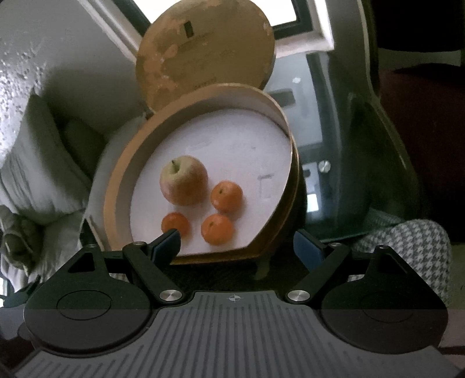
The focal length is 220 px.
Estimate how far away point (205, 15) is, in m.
0.385
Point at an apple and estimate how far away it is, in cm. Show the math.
Location: (183, 177)
Edge pixels: (183, 155), (183, 205)
Apparent size = 205 - 155 = 50 px
Physical size ≈ 7.6 cm
Distance from the camera = focal length * physical size / apparent size = 220 * 7.6 / 50 = 33.4 cm
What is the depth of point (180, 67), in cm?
43.9
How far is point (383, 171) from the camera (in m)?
0.287
